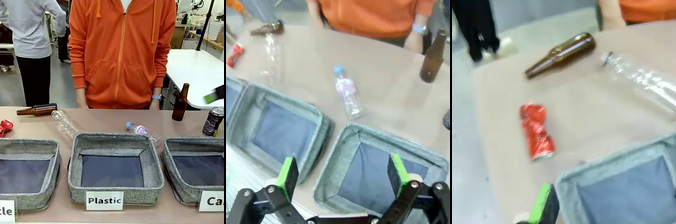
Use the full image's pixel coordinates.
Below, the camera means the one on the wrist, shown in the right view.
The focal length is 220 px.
**Question:** how far away is the red can at (537, 131) from the camera in this shot
[feet]
**Answer:** 1.4

**Question:** How far into the scene is the point at (484, 177), counting from the camera (feet)?
**Answer:** 4.3

**Question:** What's the distance to the point at (484, 36) from the camera position (feet)?
**Answer:** 4.1

**Question:** At what distance from the camera does the point at (518, 29) appear (feet)?
**Answer:** 5.7

**Question:** Looking at this photo, what's the depth of the point at (489, 40) (feet)?
**Answer:** 4.3

